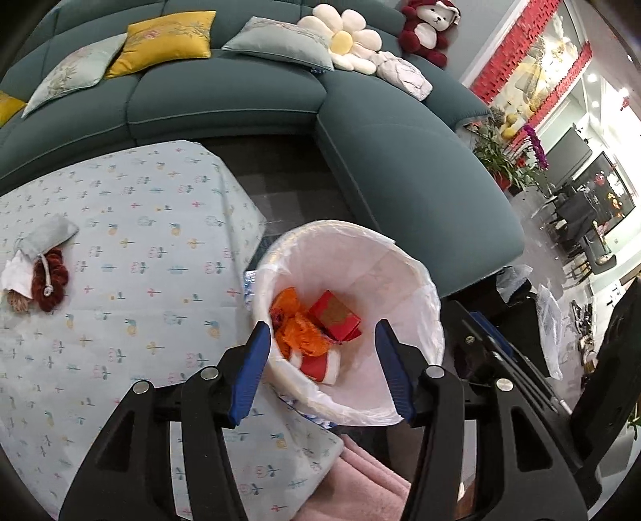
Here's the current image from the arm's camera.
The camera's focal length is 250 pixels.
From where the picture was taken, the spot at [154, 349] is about 20 cm away.
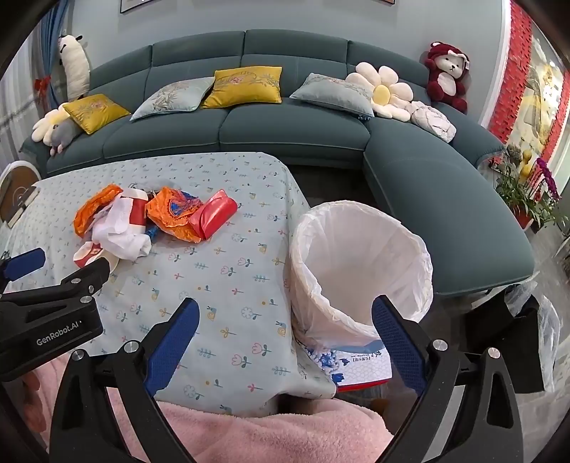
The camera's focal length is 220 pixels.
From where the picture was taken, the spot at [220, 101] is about 95 cm away.
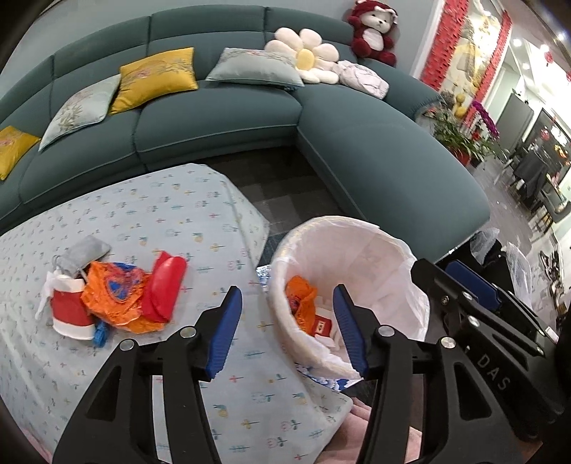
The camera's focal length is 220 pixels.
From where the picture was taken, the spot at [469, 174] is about 74 cm away.
